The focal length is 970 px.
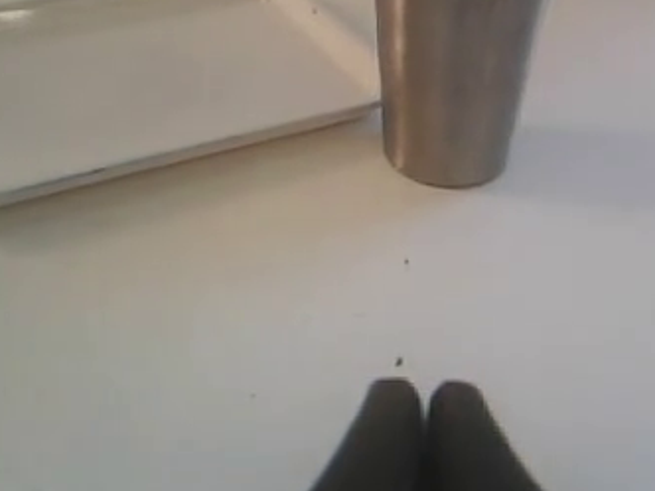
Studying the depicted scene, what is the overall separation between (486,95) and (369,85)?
0.122 metres

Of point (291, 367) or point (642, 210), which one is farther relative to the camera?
point (642, 210)

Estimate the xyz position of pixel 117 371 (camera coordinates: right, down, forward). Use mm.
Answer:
(-75, 46, 362)

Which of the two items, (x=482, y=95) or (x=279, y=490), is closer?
(x=279, y=490)

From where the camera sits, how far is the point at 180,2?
608 millimetres

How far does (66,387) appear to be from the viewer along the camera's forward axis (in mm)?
357

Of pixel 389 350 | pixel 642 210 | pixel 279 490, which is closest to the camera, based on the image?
pixel 279 490

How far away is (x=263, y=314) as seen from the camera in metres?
0.385

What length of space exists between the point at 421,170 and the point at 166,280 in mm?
129

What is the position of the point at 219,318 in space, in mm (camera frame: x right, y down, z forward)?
(-41, 28, 384)

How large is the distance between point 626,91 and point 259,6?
233 mm

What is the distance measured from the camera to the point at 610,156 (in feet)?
1.561

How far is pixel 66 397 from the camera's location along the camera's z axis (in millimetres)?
352

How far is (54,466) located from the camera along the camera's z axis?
329 mm

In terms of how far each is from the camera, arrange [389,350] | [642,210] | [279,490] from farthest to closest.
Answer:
[642,210] > [389,350] > [279,490]

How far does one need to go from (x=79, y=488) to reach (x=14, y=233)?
146 mm

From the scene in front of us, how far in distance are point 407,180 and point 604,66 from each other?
172mm

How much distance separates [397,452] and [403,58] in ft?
1.082

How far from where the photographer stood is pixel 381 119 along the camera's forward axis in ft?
1.652

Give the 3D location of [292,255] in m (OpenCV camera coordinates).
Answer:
(-0.014, 0.004, 0.414)

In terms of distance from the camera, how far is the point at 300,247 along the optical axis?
0.419m

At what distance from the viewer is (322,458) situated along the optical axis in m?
0.328

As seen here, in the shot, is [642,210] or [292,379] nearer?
[292,379]
